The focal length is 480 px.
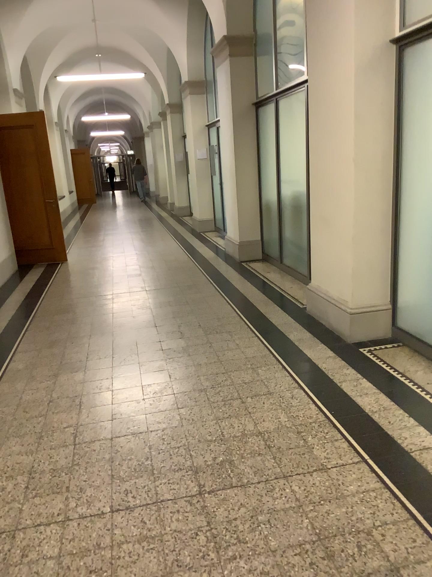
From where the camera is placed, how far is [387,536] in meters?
1.87

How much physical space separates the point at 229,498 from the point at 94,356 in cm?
205

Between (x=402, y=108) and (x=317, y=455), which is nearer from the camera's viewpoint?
(x=317, y=455)

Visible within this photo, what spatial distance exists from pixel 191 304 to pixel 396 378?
2.39m

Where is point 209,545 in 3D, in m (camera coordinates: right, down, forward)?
(-0.03, 1.01, 1.88)

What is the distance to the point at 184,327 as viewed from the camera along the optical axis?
14.4ft

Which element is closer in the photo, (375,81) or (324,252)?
(375,81)

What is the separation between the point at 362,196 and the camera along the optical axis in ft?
11.7

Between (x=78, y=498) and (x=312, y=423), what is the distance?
1.28 m

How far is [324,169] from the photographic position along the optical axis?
3.93m

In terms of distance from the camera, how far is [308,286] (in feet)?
15.3

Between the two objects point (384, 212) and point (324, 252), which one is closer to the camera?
point (384, 212)

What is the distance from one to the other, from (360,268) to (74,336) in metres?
2.56

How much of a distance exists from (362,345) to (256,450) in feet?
5.32

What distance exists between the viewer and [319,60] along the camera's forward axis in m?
3.65

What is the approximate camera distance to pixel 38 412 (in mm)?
3018

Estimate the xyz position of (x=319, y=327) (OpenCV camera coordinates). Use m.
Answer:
(0.90, 0.35, 4.20)

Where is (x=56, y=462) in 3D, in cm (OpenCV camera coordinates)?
(-84, 91, 249)

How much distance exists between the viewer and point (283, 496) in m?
2.12

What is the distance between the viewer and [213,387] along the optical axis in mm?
3188

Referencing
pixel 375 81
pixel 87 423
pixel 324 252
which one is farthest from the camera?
pixel 324 252

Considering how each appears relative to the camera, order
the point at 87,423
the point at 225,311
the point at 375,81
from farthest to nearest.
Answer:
the point at 225,311 → the point at 375,81 → the point at 87,423

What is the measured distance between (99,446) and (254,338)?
5.76ft
